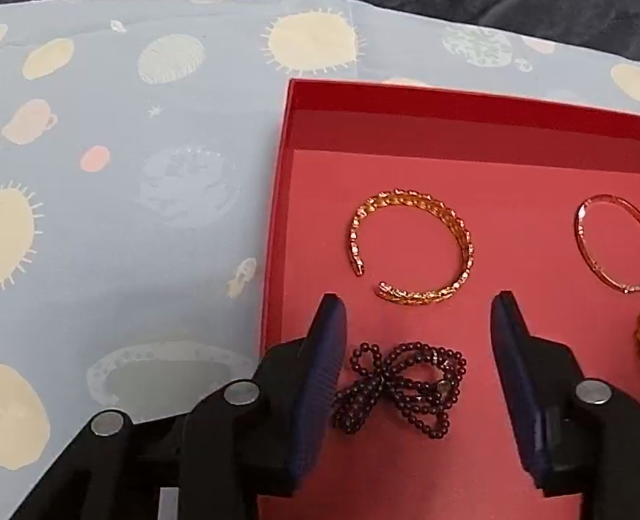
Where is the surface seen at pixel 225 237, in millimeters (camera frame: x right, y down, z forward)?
(-45, -9, 216)

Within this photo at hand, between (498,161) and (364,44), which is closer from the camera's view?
(498,161)

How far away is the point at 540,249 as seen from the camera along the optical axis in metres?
0.215

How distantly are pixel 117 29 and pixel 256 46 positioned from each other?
111 millimetres

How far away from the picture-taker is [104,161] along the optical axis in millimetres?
234

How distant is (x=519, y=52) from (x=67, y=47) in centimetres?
33.2

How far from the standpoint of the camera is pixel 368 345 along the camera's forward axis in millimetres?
191

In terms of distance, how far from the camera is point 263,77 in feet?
0.873

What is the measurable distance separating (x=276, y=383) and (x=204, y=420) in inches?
0.68

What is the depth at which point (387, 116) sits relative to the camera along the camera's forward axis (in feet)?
0.701

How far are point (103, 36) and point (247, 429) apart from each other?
30.9 cm

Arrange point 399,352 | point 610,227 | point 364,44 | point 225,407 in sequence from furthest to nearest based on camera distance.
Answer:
point 364,44 > point 610,227 > point 399,352 > point 225,407

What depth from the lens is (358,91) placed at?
0.201m

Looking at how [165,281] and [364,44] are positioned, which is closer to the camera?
[165,281]

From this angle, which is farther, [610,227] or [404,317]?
[610,227]

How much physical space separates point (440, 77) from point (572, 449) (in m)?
0.257

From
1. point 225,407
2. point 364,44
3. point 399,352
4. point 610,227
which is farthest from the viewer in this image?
point 364,44

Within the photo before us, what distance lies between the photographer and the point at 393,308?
202 millimetres

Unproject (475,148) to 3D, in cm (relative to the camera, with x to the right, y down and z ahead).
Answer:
(8.1, -5.8, 22.9)

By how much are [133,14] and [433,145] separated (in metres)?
0.244

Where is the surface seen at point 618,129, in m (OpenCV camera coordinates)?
(0.160, -0.067, 0.208)

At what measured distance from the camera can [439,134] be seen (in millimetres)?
222

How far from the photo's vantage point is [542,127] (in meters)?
0.212
